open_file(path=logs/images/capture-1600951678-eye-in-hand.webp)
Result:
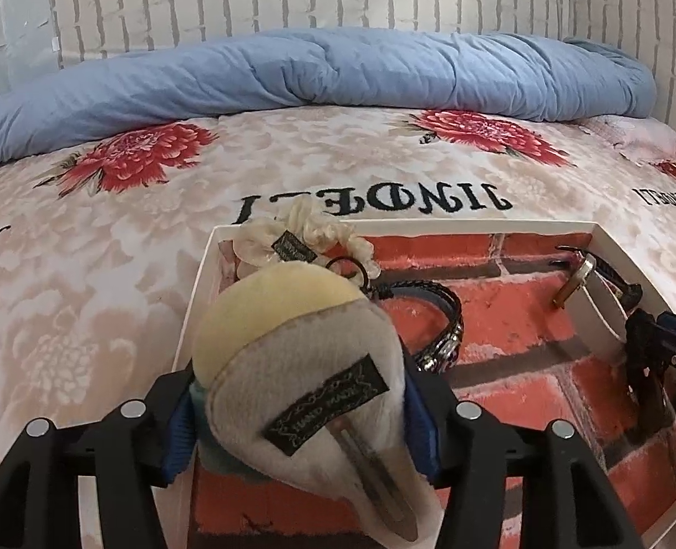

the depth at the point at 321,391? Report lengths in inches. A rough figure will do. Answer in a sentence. The depth of the point at 321,391 is 3 inches.
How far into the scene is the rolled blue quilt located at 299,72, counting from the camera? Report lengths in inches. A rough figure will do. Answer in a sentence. The z-distance from the camera to the rolled blue quilt located at 299,72 is 21 inches.
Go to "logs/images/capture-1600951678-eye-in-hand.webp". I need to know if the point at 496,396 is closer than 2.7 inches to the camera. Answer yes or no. no
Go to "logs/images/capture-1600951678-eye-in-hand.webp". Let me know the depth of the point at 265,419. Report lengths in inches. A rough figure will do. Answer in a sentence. The image puts the point at 265,419 at a depth of 3 inches.
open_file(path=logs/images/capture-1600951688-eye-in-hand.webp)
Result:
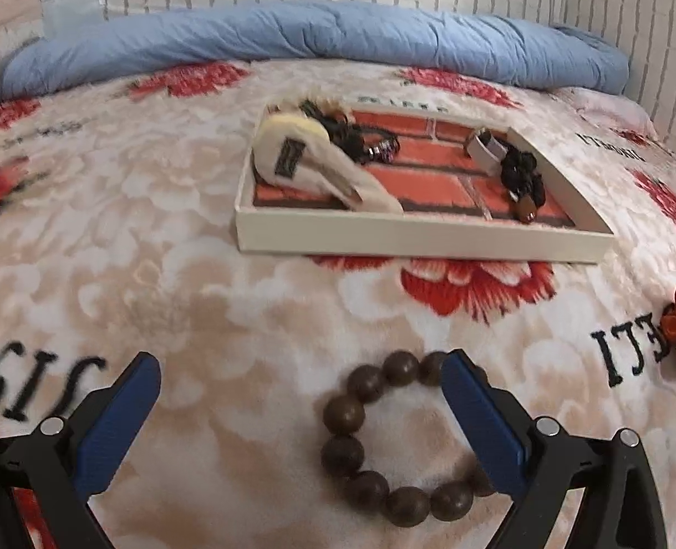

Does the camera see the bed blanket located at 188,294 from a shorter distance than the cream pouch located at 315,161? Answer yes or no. yes
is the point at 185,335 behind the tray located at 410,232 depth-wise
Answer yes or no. no
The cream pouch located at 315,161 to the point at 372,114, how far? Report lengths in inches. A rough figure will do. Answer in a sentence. Measured point to point, the cream pouch located at 315,161 and the point at 372,114 are 7 inches apart.
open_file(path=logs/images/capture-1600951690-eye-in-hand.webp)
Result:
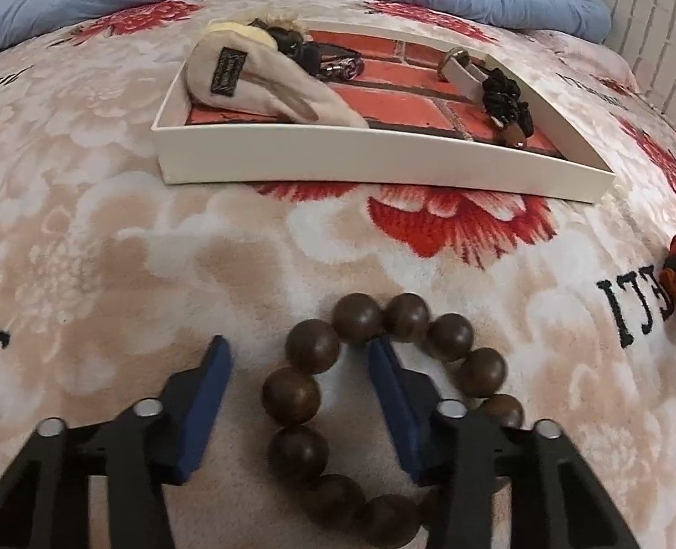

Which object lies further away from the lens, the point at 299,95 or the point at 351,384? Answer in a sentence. From the camera's viewpoint, the farther of the point at 299,95 and the point at 351,384 is the point at 299,95.
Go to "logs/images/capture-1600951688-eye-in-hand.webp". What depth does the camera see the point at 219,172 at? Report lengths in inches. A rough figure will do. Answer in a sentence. From where the picture was taken, the point at 219,172 is about 12 inches away.
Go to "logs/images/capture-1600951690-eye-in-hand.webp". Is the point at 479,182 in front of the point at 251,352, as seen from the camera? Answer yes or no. no
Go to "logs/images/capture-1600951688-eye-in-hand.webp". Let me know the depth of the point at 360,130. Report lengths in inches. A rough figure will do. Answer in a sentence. The point at 360,130 lies at roughly 13 inches from the camera.
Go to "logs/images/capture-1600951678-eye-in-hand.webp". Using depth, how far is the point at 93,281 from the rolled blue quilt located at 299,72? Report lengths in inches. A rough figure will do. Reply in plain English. Straight-line distance, the point at 93,281 to the rolled blue quilt located at 299,72: 20 inches.
